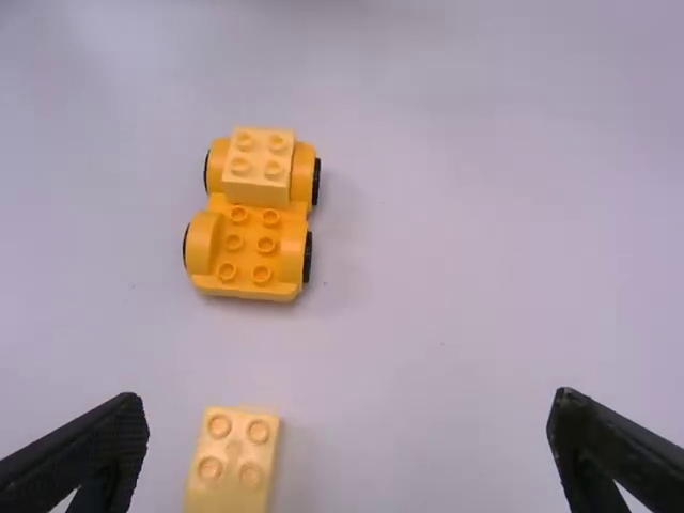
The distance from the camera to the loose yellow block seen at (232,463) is 16.4cm.
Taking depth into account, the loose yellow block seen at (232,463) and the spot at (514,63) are 33.1cm apart.
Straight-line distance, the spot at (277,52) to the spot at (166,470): 27.3cm.
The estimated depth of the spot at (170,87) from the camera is 27.8cm.
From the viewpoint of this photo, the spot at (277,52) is 30.3cm away.
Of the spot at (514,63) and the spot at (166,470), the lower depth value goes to the spot at (166,470).
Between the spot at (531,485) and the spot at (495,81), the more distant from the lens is the spot at (495,81).
